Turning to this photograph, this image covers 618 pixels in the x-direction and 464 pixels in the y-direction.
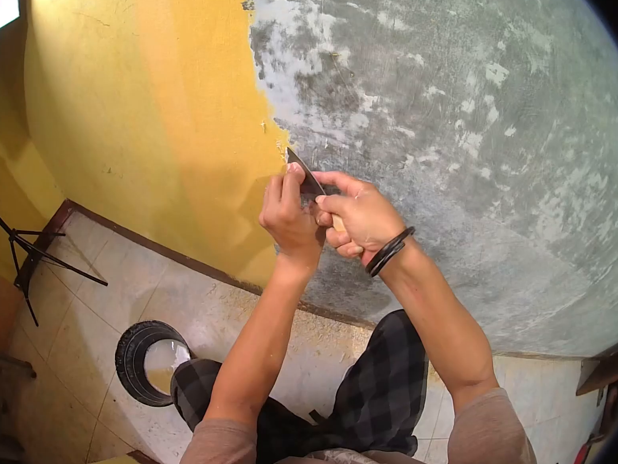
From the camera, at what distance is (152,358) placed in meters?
0.541

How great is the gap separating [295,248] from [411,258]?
14.7 centimetres

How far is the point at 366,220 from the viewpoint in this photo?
228mm

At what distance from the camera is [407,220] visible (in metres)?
0.354

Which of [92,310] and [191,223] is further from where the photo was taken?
[92,310]

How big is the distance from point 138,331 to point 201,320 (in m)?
0.262

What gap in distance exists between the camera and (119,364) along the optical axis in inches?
16.83

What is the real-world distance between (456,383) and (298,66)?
427 mm

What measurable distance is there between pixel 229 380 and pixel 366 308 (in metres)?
0.478

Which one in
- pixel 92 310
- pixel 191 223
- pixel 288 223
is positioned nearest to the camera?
pixel 288 223

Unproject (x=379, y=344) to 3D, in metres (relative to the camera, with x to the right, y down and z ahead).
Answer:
(0.136, 0.211, 0.416)

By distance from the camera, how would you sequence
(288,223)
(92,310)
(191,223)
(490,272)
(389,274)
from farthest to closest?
1. (92,310)
2. (191,223)
3. (490,272)
4. (288,223)
5. (389,274)

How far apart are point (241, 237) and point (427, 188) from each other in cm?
42.2

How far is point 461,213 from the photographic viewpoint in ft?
1.014

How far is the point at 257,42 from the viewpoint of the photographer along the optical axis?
206mm

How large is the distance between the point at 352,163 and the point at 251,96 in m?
0.156

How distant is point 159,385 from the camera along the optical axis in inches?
19.43

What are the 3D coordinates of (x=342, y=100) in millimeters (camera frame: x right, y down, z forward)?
(39, -146, 244)

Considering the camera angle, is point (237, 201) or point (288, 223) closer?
point (288, 223)

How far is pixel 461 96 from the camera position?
0.190 meters

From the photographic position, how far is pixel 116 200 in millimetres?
628

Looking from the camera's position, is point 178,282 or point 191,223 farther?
point 178,282

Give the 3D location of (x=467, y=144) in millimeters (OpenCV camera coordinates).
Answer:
(188, -101, 229)
